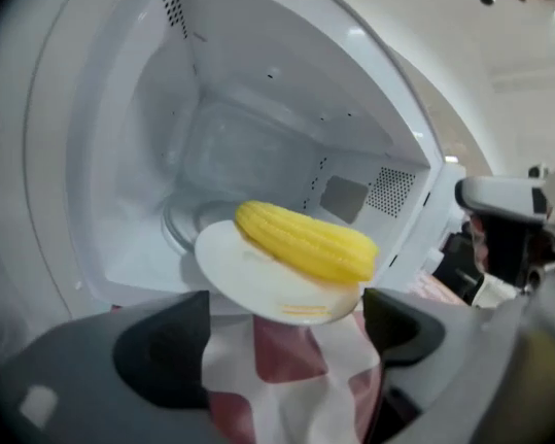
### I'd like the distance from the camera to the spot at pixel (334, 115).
19.6 cm

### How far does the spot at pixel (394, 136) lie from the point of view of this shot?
13.1 cm

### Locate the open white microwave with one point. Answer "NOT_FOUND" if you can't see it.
(221, 146)

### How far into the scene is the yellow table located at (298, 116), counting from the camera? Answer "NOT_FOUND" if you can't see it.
NOT_FOUND

